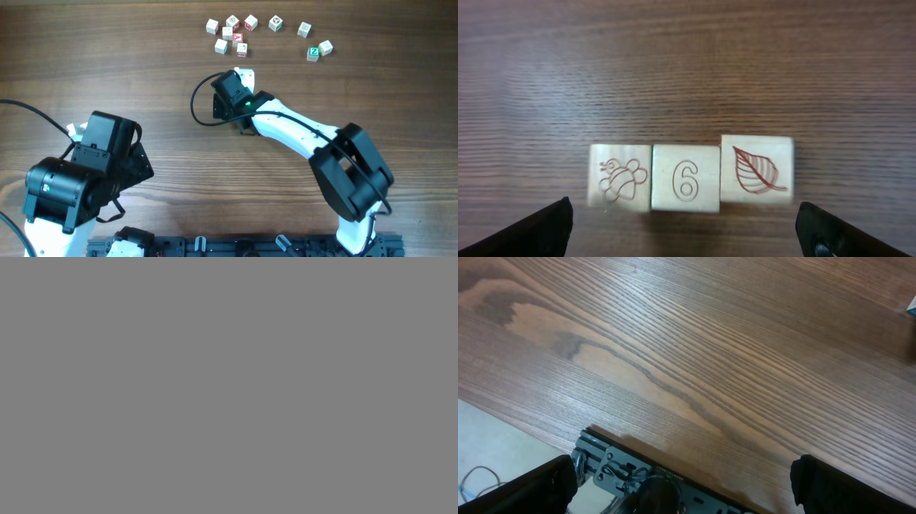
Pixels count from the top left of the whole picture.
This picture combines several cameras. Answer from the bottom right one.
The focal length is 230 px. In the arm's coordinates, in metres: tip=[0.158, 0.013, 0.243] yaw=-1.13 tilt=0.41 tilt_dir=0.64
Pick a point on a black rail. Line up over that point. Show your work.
Black rail: at (702, 489)
Where the gripper would land: (701, 398)
Gap right in the image: about 0.004 m
Gap up in the image: about -0.129 m
Image right, in the arm's axes = (cos(yaw), sin(yaw)) = (cos(-1.13), sin(-1.13)) = (0.427, -0.904)
Image up, in the arm's axes = (-sin(yaw), cos(yaw)) = (0.904, 0.427)
Move = gap right * image right + gap up * image up = 0.004 * (0.427, -0.904) + (-0.129) * (0.904, 0.427) = (-0.115, -0.059) m
Target = tip + move = (0.158, 0.013) + (-0.115, -0.059) = (0.043, -0.046) m
Distance to move = sqrt((-0.115)^2 + (-0.059)^2) = 0.129 m
Lined up to begin with (within 0.02 m)? 0.129 >= 0.02, so no
